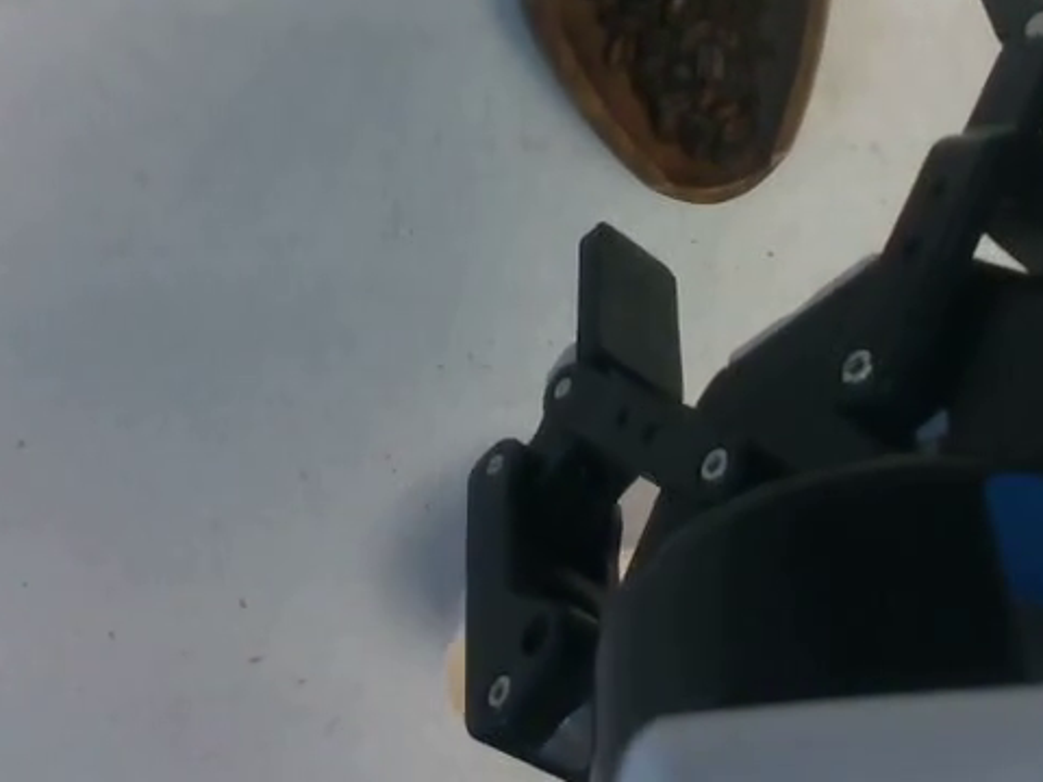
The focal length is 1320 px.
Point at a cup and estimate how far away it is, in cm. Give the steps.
Location: (685, 22)
Endpoints: (533, 30), (824, 30)
Apparent span = 824 - 533 = 291 px
Actual span ≈ 7.2 cm
Distance from the camera = focal length × actual span / apparent span = 1320 × 7.2 / 291 = 32.7 cm
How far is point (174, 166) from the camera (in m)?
0.357
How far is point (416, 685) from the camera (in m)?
0.515
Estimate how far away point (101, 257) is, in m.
0.373
